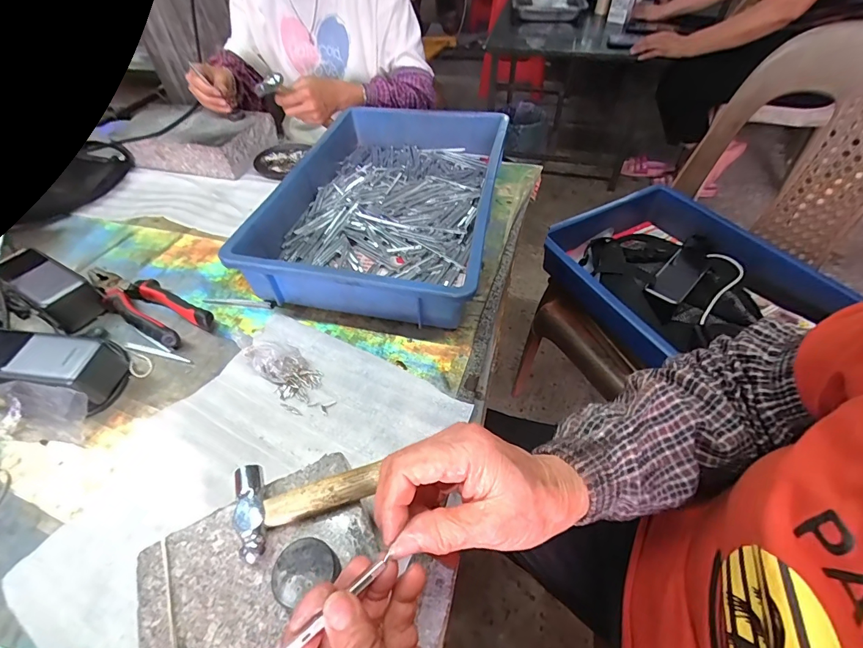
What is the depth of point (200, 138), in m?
0.73
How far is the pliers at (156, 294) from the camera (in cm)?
50.5
